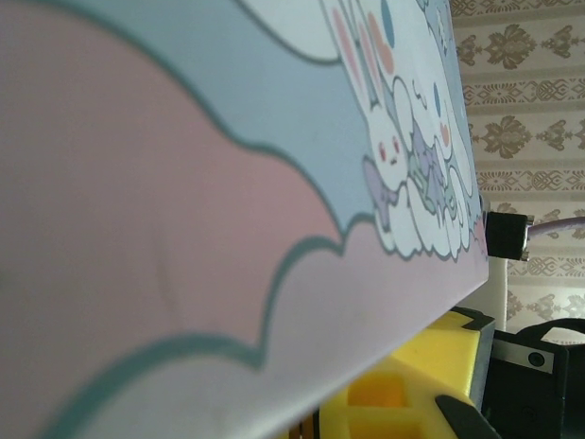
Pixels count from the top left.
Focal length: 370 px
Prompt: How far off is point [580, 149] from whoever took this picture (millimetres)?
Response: 568 millimetres

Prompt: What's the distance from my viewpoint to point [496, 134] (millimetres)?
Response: 595 millimetres

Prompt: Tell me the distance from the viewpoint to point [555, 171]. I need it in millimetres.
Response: 580 millimetres

